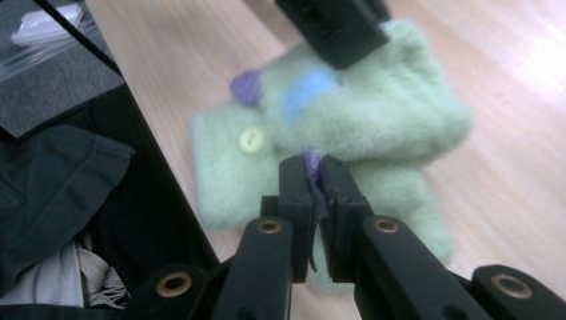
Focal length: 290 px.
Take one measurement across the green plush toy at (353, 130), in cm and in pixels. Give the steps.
True span ≈ 11.2 cm
Edge pixels: (205, 109), (455, 145)
Apparent span = sqrt((455 - 205)^2 + (145 - 109)^2) = 253 px
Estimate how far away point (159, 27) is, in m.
0.200
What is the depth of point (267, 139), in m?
0.127
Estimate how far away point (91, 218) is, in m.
0.226
